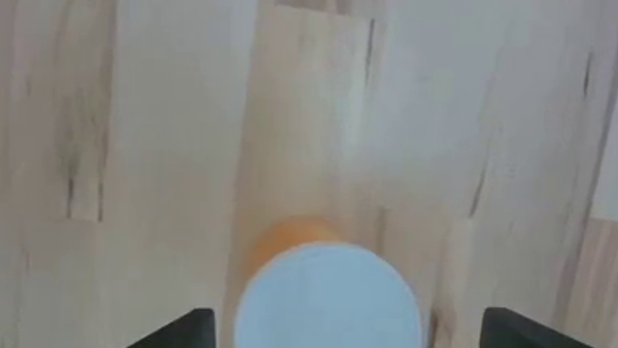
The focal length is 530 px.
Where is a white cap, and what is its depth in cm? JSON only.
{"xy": [327, 314], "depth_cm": 12.3}
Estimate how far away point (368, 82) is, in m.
0.179
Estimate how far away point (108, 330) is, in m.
0.186
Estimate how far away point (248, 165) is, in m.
0.180
